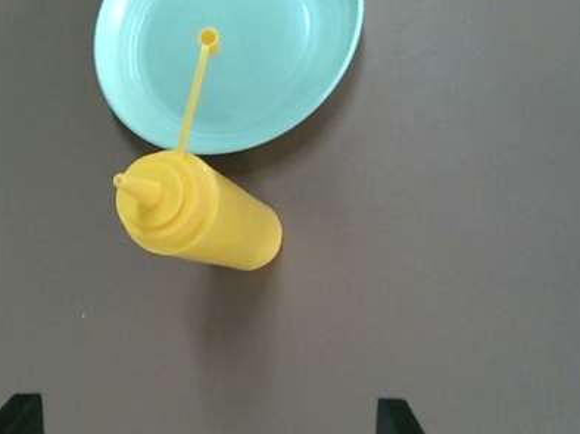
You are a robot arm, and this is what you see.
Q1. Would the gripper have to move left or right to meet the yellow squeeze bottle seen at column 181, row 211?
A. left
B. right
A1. A. left

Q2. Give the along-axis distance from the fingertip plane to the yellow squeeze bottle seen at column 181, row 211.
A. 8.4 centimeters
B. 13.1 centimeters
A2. A. 8.4 centimeters

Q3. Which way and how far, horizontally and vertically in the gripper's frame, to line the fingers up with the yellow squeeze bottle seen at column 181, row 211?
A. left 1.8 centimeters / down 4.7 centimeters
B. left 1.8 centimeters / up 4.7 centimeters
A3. B. left 1.8 centimeters / up 4.7 centimeters

